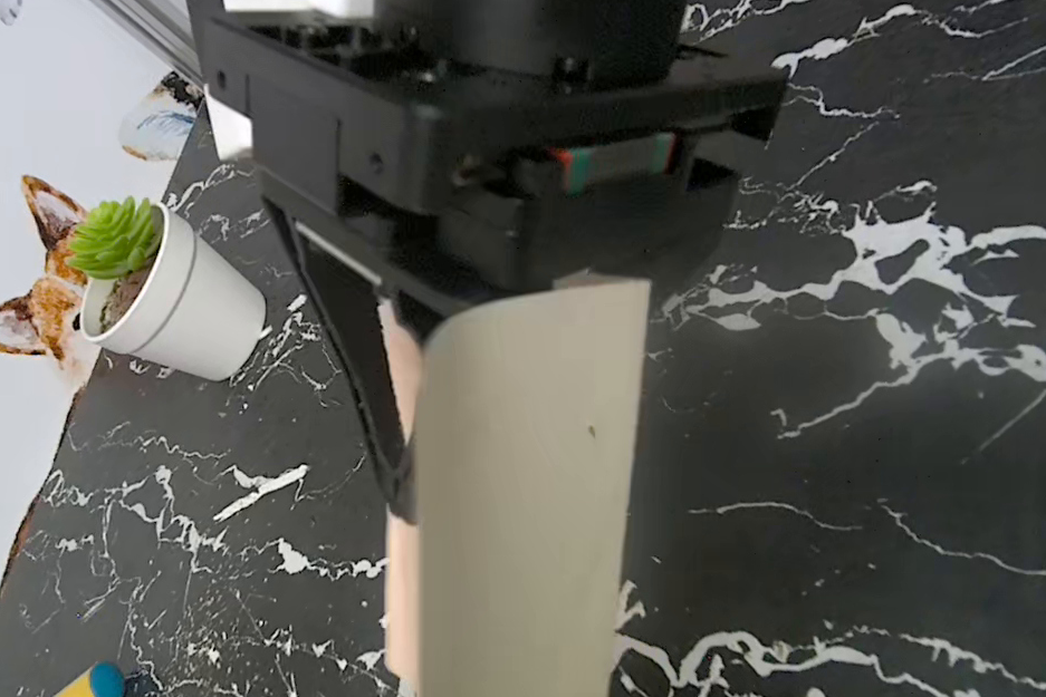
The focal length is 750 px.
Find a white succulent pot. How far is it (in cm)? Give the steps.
Pixel: (195, 319)
Opposite edges: (135, 355), (226, 260)
Size in the image = sqrt((226 - 135)**2 + (355 - 260)**2) = 132 px
True size ~ 7.7 cm
Distance from the camera = focal length * true size / size in the image = 750 * 7.7 / 132 = 43.8 cm
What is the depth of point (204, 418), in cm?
50.3
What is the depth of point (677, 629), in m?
0.254
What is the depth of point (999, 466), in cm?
21.4
